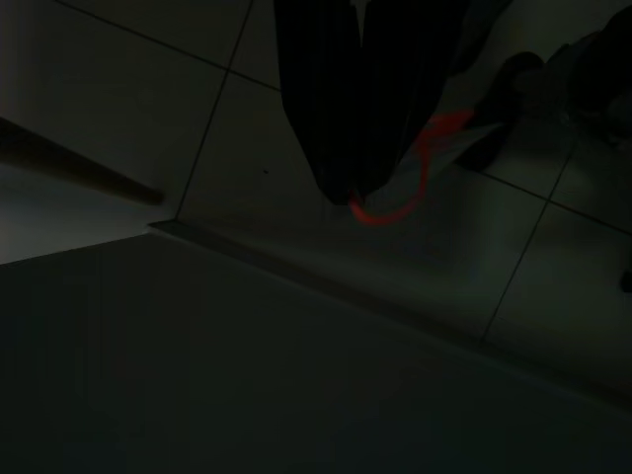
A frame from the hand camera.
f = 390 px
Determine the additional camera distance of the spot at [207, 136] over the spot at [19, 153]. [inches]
10.6 inches behind.
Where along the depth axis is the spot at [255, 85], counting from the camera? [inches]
Somewhere near 26.3 inches.
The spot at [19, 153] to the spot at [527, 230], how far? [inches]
It comes to 29.2 inches.
